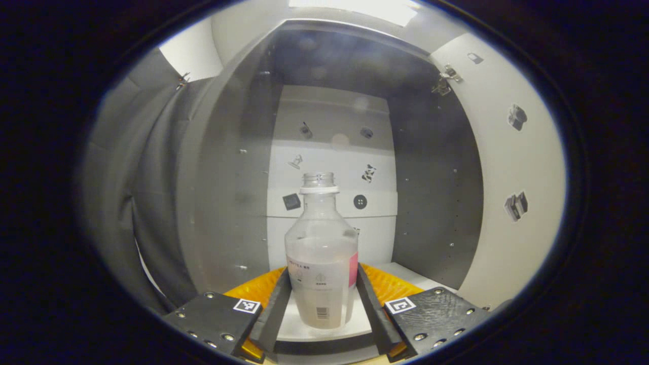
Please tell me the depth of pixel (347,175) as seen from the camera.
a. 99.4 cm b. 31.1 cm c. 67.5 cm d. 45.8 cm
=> d
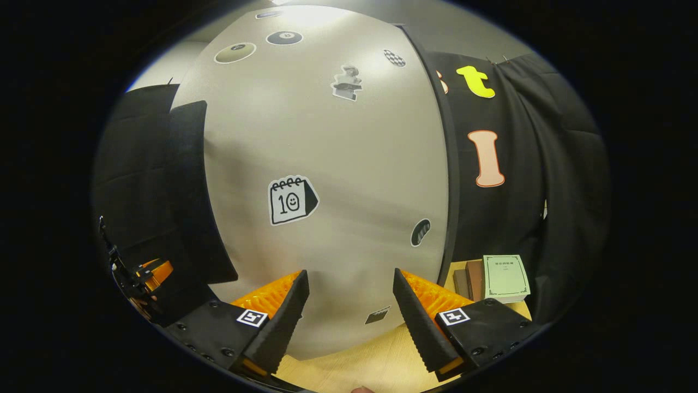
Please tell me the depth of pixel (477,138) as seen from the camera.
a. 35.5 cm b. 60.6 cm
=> b
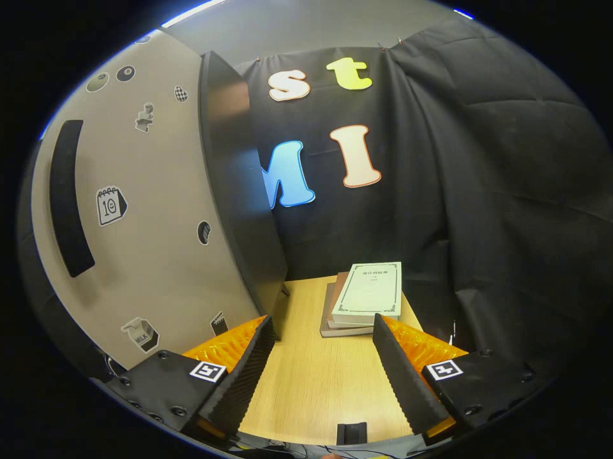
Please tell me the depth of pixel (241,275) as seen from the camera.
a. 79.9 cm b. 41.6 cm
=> b
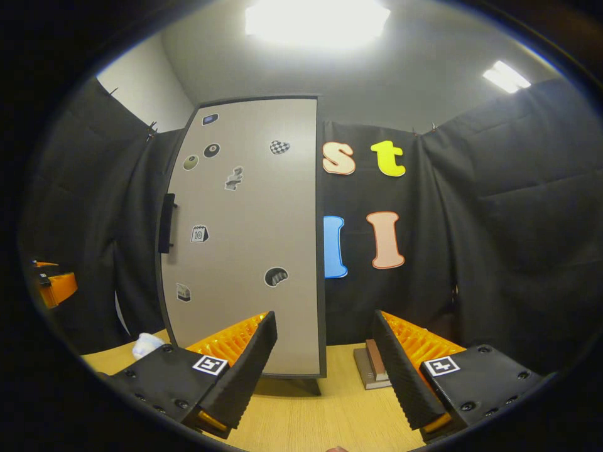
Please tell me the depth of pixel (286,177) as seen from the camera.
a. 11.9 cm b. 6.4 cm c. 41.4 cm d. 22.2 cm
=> c
